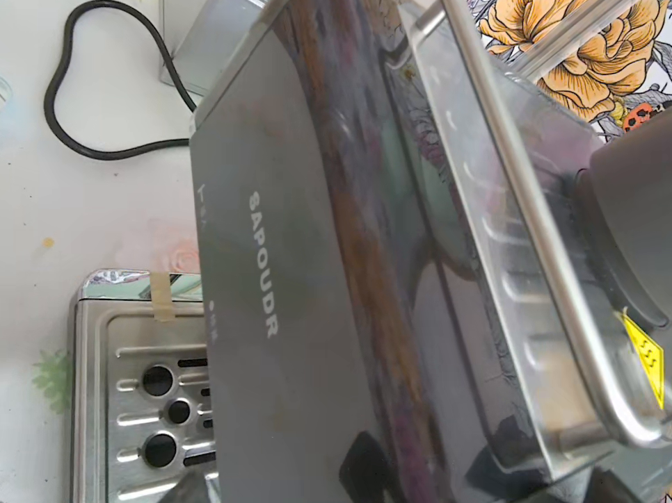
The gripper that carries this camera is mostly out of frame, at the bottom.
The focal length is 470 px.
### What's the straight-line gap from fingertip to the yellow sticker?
~12.5 centimetres

